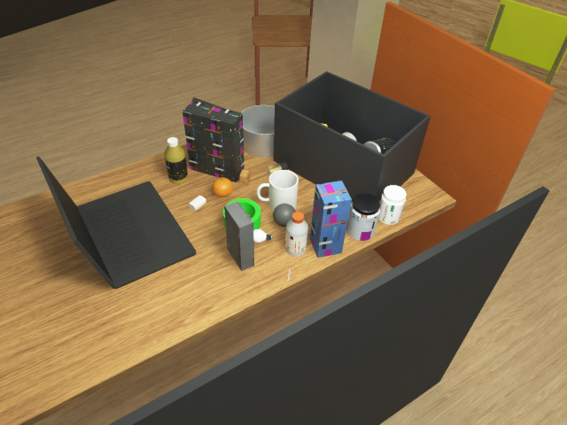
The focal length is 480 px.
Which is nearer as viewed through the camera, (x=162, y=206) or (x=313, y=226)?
(x=313, y=226)

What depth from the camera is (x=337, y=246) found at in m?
1.289

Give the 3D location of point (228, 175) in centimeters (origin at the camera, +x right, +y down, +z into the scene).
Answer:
(-17.2, -11.4, 149.7)

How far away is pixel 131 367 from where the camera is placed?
106.7cm

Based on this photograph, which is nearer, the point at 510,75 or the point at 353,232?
the point at 353,232

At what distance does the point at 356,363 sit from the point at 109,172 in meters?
0.944

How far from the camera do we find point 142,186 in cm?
146.2

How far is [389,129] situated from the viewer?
1527mm

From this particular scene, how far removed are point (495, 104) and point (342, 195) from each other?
2.273 ft

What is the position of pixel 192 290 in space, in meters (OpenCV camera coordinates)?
(-0.229, 0.197, 1.213)

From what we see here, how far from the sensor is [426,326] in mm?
1351

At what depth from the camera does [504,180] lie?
1.598 metres

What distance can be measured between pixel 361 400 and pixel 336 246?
1.693 ft

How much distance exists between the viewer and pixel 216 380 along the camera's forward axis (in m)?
0.840

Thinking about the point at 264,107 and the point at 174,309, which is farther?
the point at 264,107

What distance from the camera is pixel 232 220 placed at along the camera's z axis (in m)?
1.173

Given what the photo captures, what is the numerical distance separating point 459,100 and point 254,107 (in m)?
0.695

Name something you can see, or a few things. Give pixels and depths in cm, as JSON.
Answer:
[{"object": "jar", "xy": [363, 217], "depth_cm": 128.0}, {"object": "box", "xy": [239, 235], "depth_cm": 116.3}]
